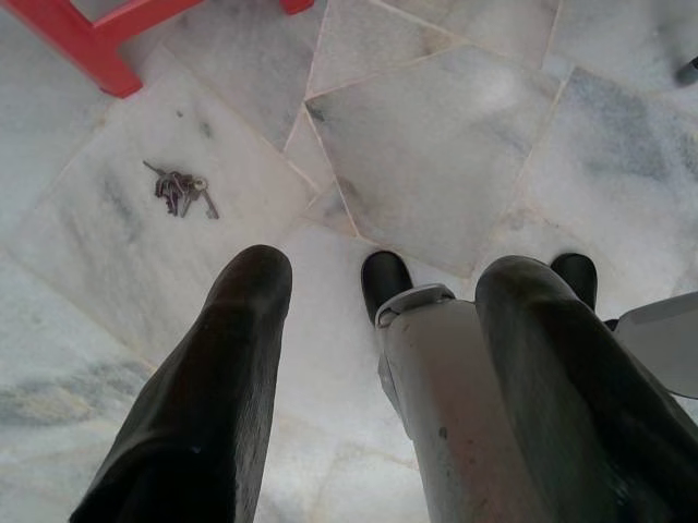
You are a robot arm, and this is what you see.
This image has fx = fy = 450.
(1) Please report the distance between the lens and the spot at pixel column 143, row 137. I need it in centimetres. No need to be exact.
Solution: 64 cm
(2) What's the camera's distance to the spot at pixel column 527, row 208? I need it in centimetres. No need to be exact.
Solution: 63 cm
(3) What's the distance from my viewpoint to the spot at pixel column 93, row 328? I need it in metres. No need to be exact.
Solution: 0.66 m
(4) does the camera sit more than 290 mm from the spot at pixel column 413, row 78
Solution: Yep
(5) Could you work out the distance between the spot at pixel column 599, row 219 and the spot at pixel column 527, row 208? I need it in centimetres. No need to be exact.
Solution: 11 cm
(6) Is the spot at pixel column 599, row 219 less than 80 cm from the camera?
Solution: Yep
